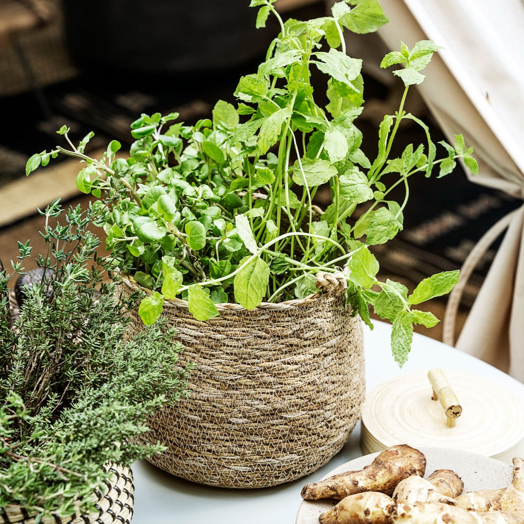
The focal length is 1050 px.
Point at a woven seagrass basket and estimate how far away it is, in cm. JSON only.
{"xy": [262, 388], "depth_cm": 92.9}
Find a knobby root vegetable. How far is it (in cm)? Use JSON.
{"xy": [371, 475], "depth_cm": 90.0}
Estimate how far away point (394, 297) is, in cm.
91.0
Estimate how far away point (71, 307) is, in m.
0.88
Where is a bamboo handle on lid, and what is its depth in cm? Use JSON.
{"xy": [445, 395], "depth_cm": 101.4}
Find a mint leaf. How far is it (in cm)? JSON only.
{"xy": [402, 337], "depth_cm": 89.5}
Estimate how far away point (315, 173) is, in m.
0.91
